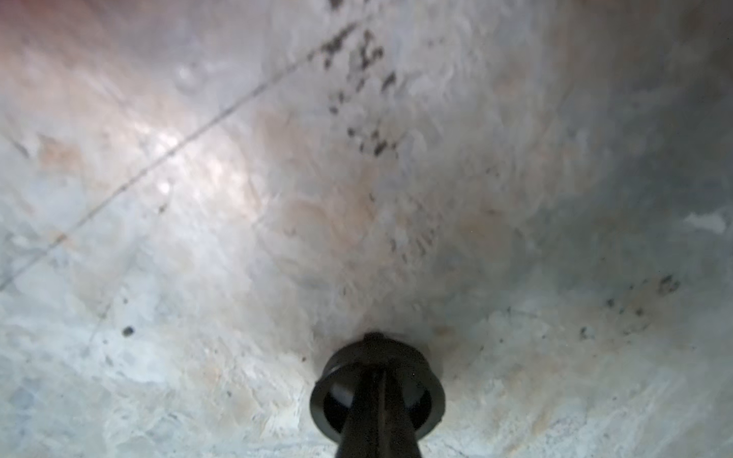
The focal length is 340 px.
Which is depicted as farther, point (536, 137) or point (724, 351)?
point (724, 351)

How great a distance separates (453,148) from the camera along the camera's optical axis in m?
0.070

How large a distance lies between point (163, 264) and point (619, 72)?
10.3 cm

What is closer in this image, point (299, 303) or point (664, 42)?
point (664, 42)

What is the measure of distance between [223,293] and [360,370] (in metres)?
0.039

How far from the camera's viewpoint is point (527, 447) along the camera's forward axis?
12.0cm

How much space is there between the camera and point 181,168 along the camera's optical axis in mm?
70

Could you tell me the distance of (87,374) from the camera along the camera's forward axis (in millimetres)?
96

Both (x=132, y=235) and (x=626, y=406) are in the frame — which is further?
(x=626, y=406)

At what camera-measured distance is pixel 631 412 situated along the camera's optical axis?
114 millimetres

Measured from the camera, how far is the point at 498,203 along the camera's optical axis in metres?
0.076

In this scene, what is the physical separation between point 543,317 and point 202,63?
9.7 cm

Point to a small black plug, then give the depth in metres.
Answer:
(377, 348), 0.090 metres

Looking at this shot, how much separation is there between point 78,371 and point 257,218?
0.221 feet

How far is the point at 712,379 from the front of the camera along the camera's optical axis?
0.109m

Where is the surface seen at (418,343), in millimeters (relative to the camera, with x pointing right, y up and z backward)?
(14, -28, -95)

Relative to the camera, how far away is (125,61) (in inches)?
2.35

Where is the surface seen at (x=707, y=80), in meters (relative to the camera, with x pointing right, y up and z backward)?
(0.068, 0.028, -0.065)
